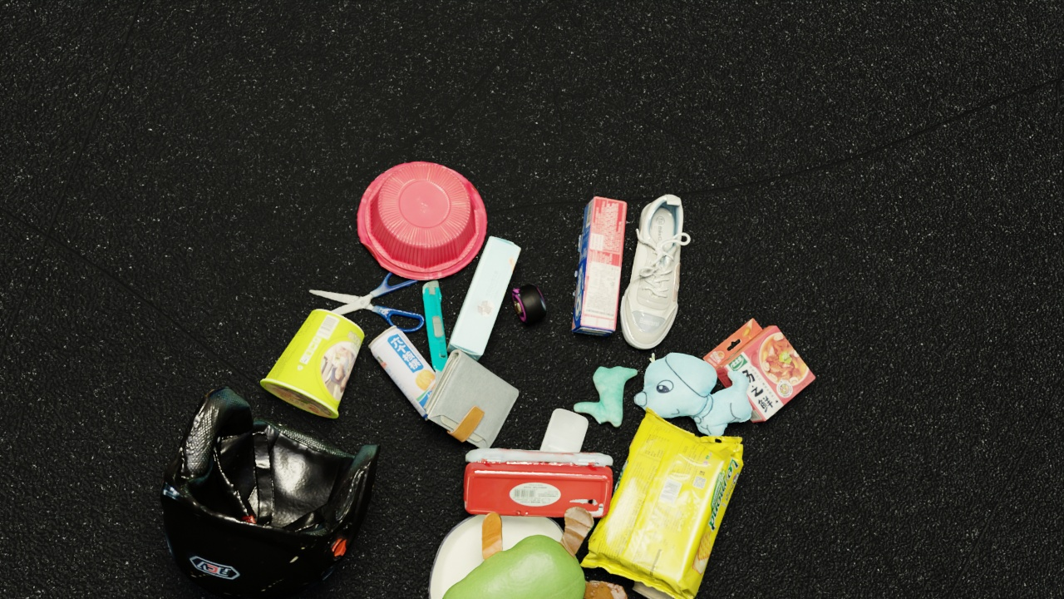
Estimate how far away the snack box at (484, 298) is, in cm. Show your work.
Edge pixels: (505, 240), (464, 353)
Real size ≈ 17.5 cm
Size in pixels = √((505 - 464)² + (353 - 240)²) = 120 px
Focal length ≈ 760 px
Distance from the camera = focal length × real size / size in pixels = 760 × 17.5 / 120 = 110.8 cm
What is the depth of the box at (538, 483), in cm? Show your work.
Edge pixels: (463, 480), (612, 486)
Real size ≈ 20.5 cm
Size in pixels = √((612 - 463)² + (486 - 480)²) = 149 px
Distance from the camera = focal length × real size / size in pixels = 760 × 20.5 / 149 = 104.6 cm
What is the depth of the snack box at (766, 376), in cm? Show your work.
Edge pixels: (733, 333), (788, 402)
Real size ≈ 13.7 cm
Size in pixels = √((788 - 733)² + (402 - 333)²) = 88 px
Distance from the camera = focal length × real size / size in pixels = 760 × 13.7 / 88 = 118.3 cm
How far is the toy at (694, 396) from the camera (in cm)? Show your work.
Edge pixels: (645, 372), (752, 415)
Real size ≈ 17.2 cm
Size in pixels = √((752 - 645)² + (415 - 372)²) = 115 px
Distance from the camera = focal length × real size / size in pixels = 760 × 17.2 / 115 = 113.7 cm
